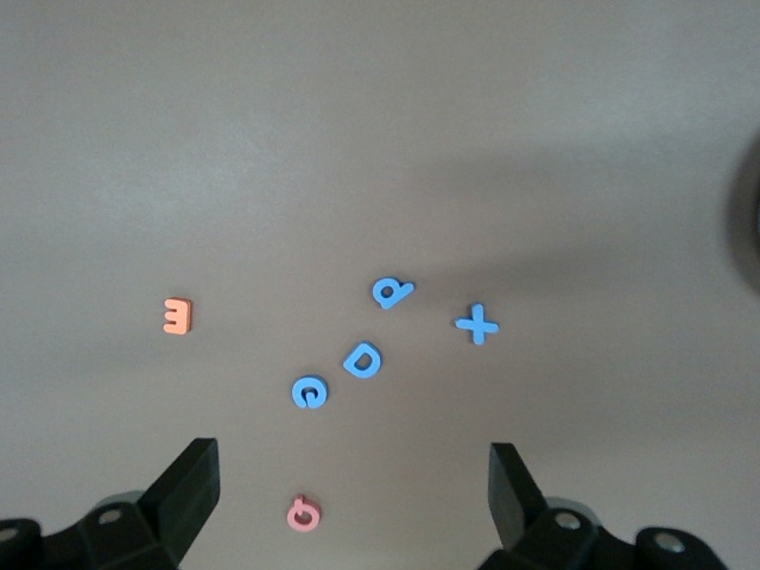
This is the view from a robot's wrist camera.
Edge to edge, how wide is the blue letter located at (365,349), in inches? 1.3 inches.
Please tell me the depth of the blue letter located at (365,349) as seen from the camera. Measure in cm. 42.2 centimeters.
